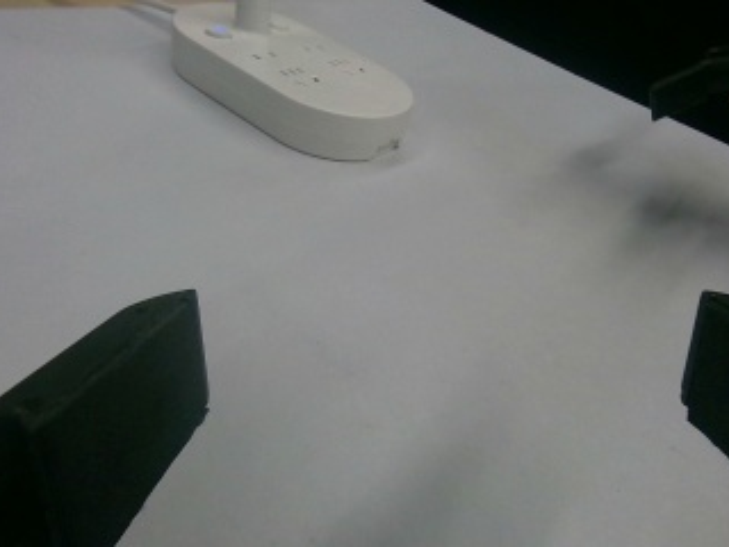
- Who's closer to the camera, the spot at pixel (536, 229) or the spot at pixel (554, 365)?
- the spot at pixel (554, 365)
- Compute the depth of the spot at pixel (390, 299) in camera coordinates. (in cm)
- 22.4 centimeters
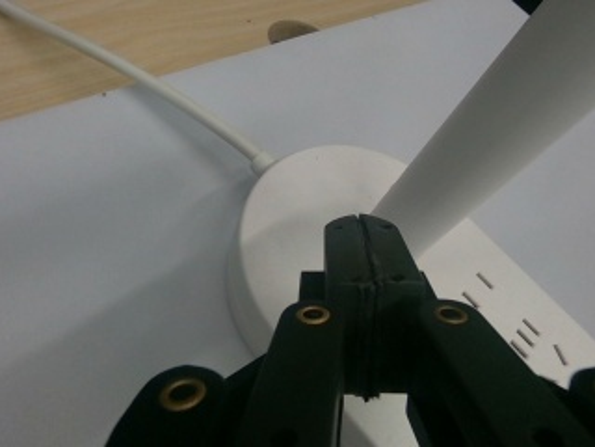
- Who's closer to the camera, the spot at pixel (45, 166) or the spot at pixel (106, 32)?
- the spot at pixel (45, 166)
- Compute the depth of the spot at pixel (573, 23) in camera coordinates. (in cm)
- 6.6 centimeters
